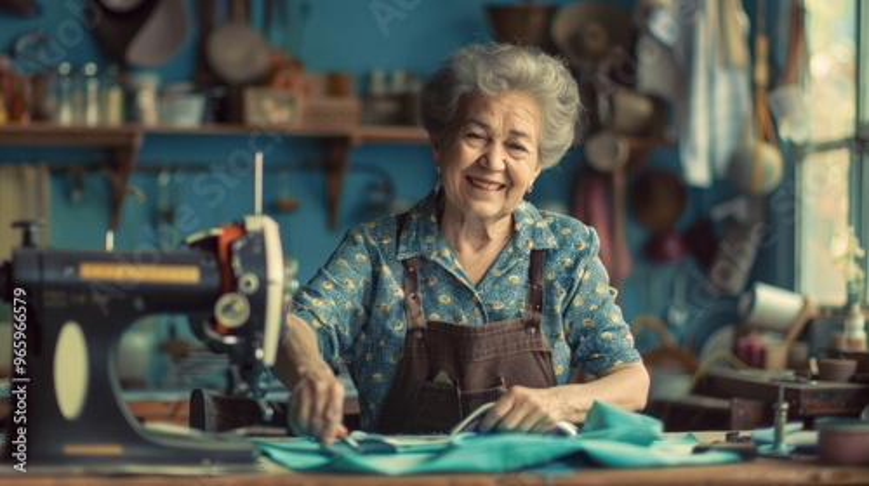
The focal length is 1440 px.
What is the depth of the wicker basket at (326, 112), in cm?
596.9
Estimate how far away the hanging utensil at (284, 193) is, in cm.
616.4
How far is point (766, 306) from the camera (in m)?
4.828
